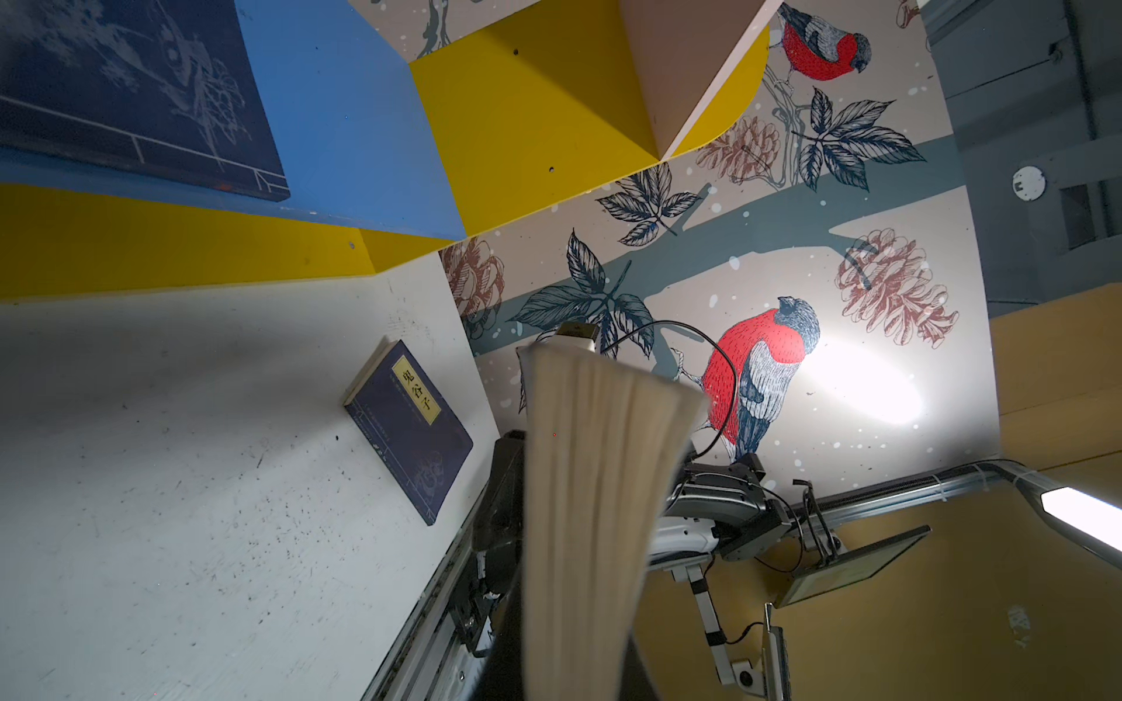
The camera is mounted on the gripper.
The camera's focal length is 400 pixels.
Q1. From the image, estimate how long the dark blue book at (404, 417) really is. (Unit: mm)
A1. 190 millimeters or so.

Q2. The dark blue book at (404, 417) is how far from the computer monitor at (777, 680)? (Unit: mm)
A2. About 664 millimeters.

